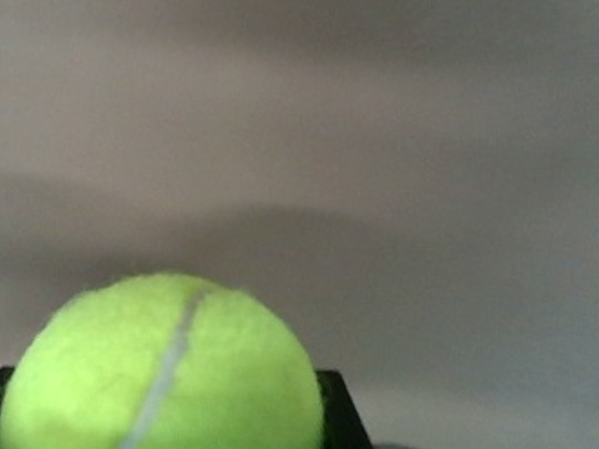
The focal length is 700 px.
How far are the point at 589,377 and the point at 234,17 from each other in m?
0.157

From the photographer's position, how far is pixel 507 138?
0.574 ft

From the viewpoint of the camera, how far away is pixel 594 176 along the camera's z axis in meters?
0.184

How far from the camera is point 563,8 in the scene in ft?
0.512

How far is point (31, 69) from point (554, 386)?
0.180 metres

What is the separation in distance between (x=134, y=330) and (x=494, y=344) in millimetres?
130

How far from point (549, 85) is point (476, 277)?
5.8cm

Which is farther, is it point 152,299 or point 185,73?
point 185,73

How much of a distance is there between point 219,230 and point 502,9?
0.285ft

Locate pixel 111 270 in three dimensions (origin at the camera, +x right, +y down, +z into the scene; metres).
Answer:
(-0.052, 0.013, 0.190)

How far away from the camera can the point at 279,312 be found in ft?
0.668

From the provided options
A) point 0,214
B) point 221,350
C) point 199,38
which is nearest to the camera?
point 221,350

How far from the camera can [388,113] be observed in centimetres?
16.8

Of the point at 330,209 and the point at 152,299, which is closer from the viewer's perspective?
the point at 152,299

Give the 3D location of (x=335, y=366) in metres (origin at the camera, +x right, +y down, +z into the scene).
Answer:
(0.010, 0.042, 0.218)

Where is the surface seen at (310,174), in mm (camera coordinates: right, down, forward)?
(2, -13, 176)

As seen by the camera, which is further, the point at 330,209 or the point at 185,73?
the point at 330,209

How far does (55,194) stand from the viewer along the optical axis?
174 mm

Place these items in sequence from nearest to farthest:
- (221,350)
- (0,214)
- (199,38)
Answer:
(221,350)
(199,38)
(0,214)

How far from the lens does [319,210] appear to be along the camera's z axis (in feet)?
0.601

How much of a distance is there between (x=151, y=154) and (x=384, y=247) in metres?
0.067

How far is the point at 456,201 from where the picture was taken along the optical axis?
0.185 meters

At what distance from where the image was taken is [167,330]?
0.121 meters
